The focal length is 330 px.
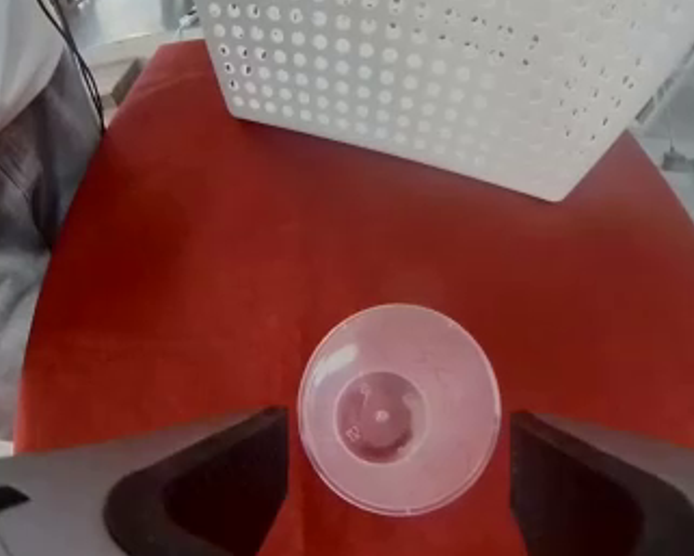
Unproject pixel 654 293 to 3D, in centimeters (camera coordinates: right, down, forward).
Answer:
(26.0, 1.8, 20.7)

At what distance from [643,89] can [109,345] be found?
1.224 feet

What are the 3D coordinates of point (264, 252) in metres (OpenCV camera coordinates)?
(-0.057, -0.017, 0.224)

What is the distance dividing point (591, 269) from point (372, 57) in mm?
232

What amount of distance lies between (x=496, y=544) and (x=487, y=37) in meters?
0.289

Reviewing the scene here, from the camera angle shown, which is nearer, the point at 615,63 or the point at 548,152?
the point at 615,63

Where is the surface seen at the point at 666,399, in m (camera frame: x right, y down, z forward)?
(0.234, 0.098, 0.170)

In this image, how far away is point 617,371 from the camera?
183 millimetres

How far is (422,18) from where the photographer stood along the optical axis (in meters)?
0.154

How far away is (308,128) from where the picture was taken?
26.8cm

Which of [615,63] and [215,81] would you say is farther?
[215,81]

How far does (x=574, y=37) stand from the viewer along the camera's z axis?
0.126 m

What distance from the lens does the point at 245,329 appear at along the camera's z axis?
0.200 m

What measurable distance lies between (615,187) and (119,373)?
1.477 ft

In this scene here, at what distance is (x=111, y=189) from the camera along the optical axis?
25.0 cm

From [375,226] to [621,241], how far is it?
0.225 meters

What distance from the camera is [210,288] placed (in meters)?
0.211

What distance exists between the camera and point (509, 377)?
0.186m

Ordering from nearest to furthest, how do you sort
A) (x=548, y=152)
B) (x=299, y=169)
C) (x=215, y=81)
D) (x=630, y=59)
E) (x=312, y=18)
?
(x=630, y=59)
(x=312, y=18)
(x=548, y=152)
(x=299, y=169)
(x=215, y=81)

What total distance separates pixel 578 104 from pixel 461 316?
0.161 metres

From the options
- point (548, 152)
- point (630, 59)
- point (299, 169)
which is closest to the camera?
point (630, 59)

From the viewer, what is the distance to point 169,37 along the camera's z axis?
1.479 metres

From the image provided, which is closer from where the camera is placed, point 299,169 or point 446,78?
point 446,78
